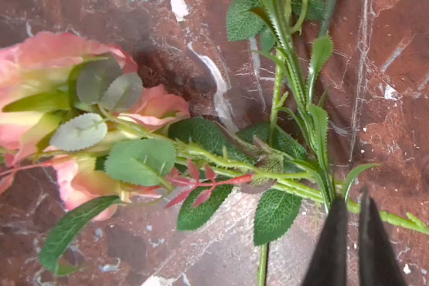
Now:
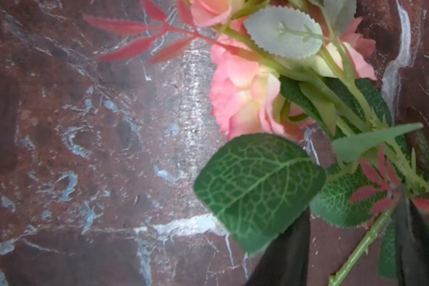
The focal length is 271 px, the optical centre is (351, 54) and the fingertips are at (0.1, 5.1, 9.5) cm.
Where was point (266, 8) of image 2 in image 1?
[62, 126]
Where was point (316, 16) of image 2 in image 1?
[96, 110]
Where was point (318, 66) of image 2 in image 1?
[126, 136]
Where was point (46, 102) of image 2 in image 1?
[13, 265]
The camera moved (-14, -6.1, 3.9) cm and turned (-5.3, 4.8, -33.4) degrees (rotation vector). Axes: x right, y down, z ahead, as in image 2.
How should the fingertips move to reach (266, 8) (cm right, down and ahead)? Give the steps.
In image 1: (62, 126)
Lens distortion: small
With the camera's turn undone = (62, 126) rotated by (5.3, -4.8, 33.4) degrees = (23, -88)
Parallax in x = 23 - 266 = -243 px
Pixels from centre = 23 - 351 = -328 px
Depth = (focal length * move right - pixels from centre * move ahead) / parallax = (271 * (-14) - (-328) * 3.9) / (-243) = (-3794 - (-1279.2)) / (-243) = -2514.8 / (-243) = 10.3 cm
Right of the camera: about -3.2 cm
Down from the camera: about -1.6 cm
From the fingertips = (right, down, depth) - fingertips = (-3.2, -1.6, 10.3) - (0.1, 5.1, 9.5) = (-3.3, -6.7, 0.8) cm
Would closing now pinch that exact spot? no
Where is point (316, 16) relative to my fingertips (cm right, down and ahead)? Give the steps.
In image 1: (96, 110)
Lens distortion: small
With the camera's turn undone = (96, 110) rotated by (5.3, -4.8, 33.4) degrees = (67, -81)
Parallax in x = 67 - 316 = -249 px
Pixels from centre = 67 - 351 = -284 px
Depth = (focal length * move right - pixels from centre * move ahead) / parallax = (271 * (-14) - (-284) * 3.9) / (-249) = (-3794 - (-1107.6)) / (-249) = -2686.4 / (-249) = 10.8 cm
Right of the camera = (x - centre x) * depth / focal length = (316 - 351) * 10.8 / 271 = -1.4 cm
Down from the camera = (y - centre y) * depth / focal length = (16 - 54) * 10.8 / 271 = -1.5 cm
From the fingertips = (right, down, depth) - fingertips = (-1.4, -1.5, 10.8) - (0.1, 5.1, 9.5) = (-1.5, -6.6, 1.3) cm
Would closing now pinch that exact spot? no
